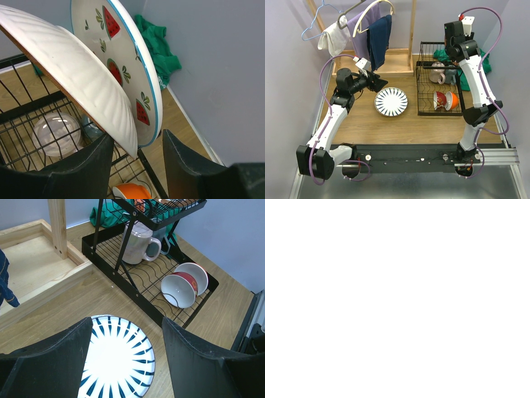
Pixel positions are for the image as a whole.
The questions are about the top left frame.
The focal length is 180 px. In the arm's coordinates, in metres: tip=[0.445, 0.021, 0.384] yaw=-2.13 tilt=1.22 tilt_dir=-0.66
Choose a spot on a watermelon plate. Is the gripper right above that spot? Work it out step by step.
Watermelon plate: at (121, 68)
Where the gripper would land: (135, 136)
Error right in the image ≈ -0.010 m
Error up in the image ≈ 0.088 m
Image right, in the arm's axes = (cos(yaw), sin(yaw)) = (cos(-2.13), sin(-2.13)) = (-0.531, -0.848)
Image up, in the arm's axes = (-sin(yaw), cos(yaw)) = (0.848, -0.531)
Move = error right × image right + error up × image up = -0.010 × (-0.531, -0.848) + 0.088 × (0.848, -0.531) = (0.080, -0.038) m
Goal = tip + move = (0.445, 0.021) + (0.080, -0.038) = (0.525, -0.017) m
Distance to move = √(0.080² + (-0.038)²) = 0.089 m
Lined up (within 0.02 m)? 0.089 ≥ 0.02, so no
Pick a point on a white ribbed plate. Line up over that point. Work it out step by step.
White ribbed plate: at (76, 68)
Where the gripper would land: (135, 136)
Error right in the image ≈ -0.049 m
Error up in the image ≈ 0.035 m
Image right, in the arm's axes = (cos(yaw), sin(yaw)) = (cos(-2.13), sin(-2.13)) = (-0.531, -0.848)
Image up, in the arm's axes = (-sin(yaw), cos(yaw)) = (0.848, -0.531)
Move = error right × image right + error up × image up = -0.049 × (-0.531, -0.848) + 0.035 × (0.848, -0.531) = (0.056, 0.023) m
Goal = tip + move = (0.445, 0.021) + (0.056, 0.023) = (0.501, 0.044) m
Distance to move = √(0.056² + 0.023²) = 0.061 m
Lined up already (within 0.02 m)? 0.061 ≥ 0.02, so no
